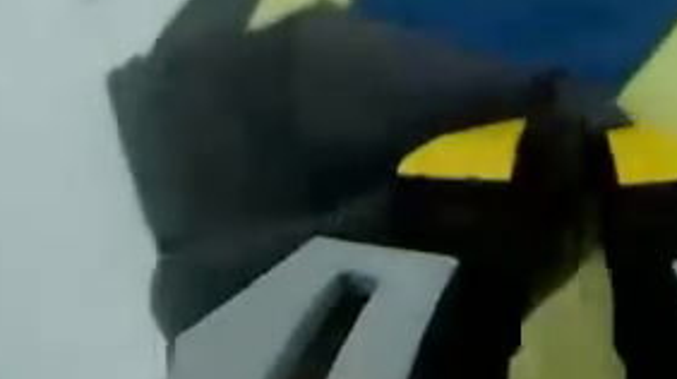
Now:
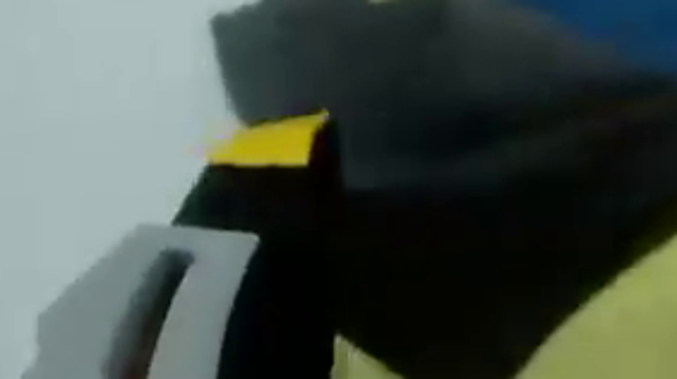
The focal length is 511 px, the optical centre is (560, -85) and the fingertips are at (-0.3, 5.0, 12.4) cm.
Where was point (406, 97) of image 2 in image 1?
[293, 140]
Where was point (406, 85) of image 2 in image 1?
[290, 125]
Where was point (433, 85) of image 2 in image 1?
[301, 126]
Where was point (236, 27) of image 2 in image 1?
[127, 81]
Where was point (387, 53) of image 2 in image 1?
[263, 91]
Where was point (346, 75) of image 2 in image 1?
[229, 119]
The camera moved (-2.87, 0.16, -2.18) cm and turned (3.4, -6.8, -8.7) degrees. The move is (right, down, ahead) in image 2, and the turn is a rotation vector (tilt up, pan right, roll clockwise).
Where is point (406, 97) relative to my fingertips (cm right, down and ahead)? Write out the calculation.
Match in image 1: (293, 140)
Lens distortion: too large to triangulate
Estimated depth: about 16.3 cm
Right of the camera: about -5.3 cm
Down from the camera: about 6.3 cm
From the fingertips = (right, down, depth) - fingertips = (-5.3, 6.3, 16.3) - (-0.3, 5.0, 12.4) = (-5.0, 1.3, 3.9) cm
Between the fingers? no
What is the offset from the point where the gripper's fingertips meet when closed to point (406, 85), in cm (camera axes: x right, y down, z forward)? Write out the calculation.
Match in image 1: (290, 125)
Lens distortion: too large to triangulate
Estimated depth: about 16.8 cm
Right of the camera: about -5.4 cm
Down from the camera: about 6.0 cm
From the fingertips = (right, down, depth) - fingertips = (-5.4, 6.0, 16.8) - (-0.3, 5.0, 12.4) = (-5.1, 1.0, 4.4) cm
Between the fingers? no
